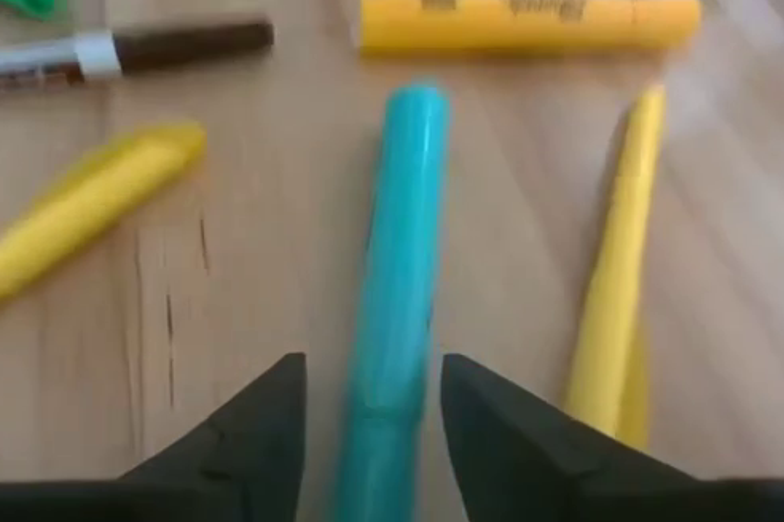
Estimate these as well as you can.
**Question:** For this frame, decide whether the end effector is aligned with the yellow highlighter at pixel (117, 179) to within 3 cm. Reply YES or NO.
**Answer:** NO

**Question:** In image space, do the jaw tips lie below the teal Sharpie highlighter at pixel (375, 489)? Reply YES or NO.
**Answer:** NO

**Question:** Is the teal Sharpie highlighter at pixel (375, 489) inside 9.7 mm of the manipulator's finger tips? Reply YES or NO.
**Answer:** NO

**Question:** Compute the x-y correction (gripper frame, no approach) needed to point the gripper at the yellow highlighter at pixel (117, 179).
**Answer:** left 64 mm / up 36 mm

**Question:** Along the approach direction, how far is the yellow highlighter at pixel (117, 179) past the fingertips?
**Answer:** 34 mm

